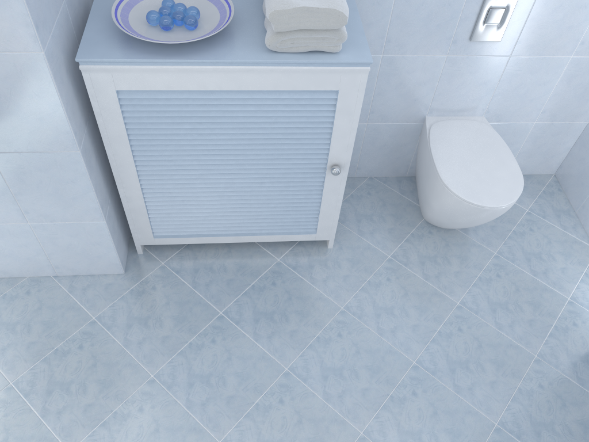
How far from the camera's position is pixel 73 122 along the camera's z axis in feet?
4.78

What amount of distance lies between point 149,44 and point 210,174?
490 mm

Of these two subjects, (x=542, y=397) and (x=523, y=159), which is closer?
(x=542, y=397)

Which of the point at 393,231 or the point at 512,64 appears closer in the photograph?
the point at 512,64

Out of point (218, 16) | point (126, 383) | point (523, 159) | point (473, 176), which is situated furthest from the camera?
point (523, 159)

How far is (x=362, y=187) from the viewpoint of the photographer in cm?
241

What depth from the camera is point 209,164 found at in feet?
5.70

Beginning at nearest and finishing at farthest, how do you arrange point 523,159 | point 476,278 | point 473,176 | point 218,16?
point 218,16, point 473,176, point 476,278, point 523,159

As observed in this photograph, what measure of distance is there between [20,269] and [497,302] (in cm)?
187

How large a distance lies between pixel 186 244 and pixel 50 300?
0.55m

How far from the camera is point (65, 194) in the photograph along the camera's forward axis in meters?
1.65

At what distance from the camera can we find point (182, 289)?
200 cm

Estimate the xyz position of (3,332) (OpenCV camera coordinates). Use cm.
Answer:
(-105, 40, 185)

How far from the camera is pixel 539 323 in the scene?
2007mm

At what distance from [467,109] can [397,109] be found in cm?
31

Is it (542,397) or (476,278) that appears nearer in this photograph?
(542,397)

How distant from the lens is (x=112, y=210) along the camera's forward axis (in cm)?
186

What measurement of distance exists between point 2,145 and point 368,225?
4.70 ft

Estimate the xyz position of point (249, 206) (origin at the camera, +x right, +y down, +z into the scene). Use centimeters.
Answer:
(-17, -6, 192)

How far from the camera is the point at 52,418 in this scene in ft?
5.49

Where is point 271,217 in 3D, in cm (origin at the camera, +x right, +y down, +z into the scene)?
(-9, -1, 198)

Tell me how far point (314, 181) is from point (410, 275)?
23.9 inches

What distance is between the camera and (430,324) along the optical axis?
197 cm
